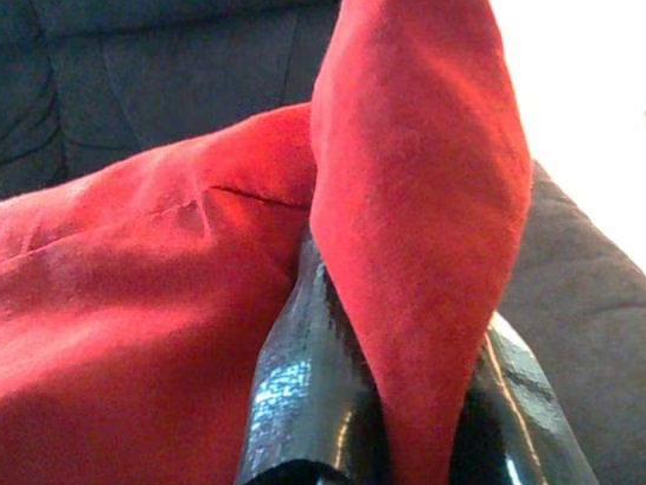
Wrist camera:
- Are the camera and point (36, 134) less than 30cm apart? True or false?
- false
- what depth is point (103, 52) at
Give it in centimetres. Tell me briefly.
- Around 68.6cm.
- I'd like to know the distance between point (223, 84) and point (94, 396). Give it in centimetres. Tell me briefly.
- About 65.3cm, straight-line.
